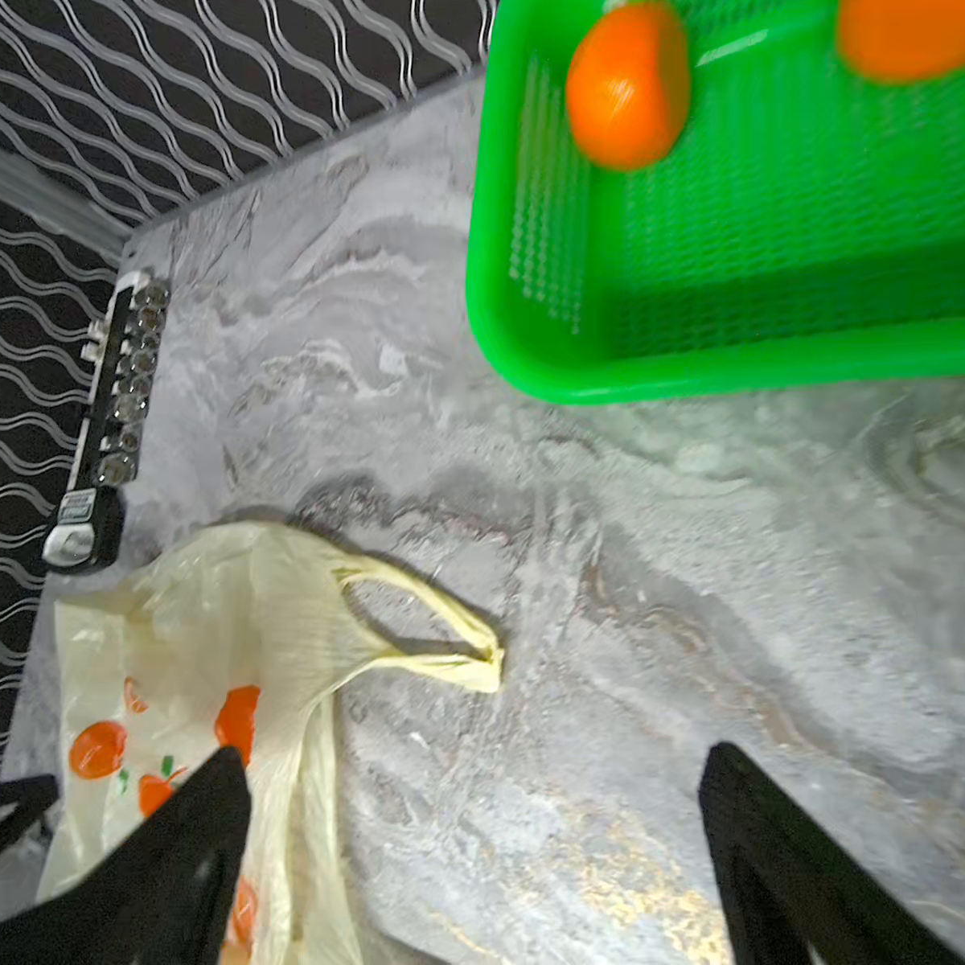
Is the pale yellow bag @ (240, 601) rightward of where the gripper currently is? Return a boolean.
false

How far ahead along the tool axis is the pale yellow bag @ (240, 601) from the TCP? (in mm) A rough figure will do. Number only.
252

